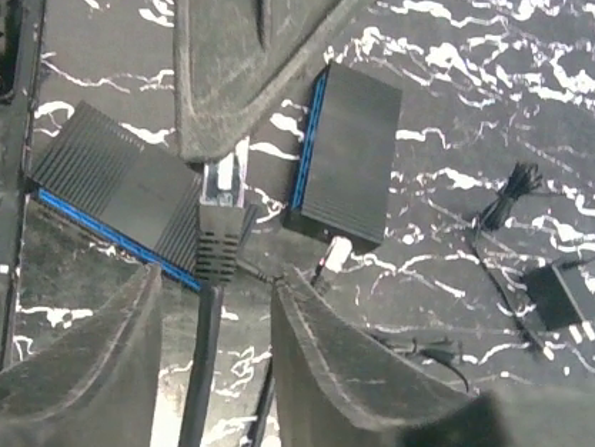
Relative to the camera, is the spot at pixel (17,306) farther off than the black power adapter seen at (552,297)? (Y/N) N
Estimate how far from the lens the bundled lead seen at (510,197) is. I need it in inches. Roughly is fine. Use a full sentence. The estimated depth of the bundled lead seen at (510,197) from the camera is 20 in.
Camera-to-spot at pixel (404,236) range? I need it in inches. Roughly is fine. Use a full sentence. Looking through the camera, the spot at pixel (404,236) is about 19 in away.
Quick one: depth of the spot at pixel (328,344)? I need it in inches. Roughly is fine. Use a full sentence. The image puts the spot at pixel (328,344) at a depth of 4 in.
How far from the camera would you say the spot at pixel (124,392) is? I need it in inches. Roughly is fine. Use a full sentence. The distance from the camera to the spot at pixel (124,392) is 3 in.
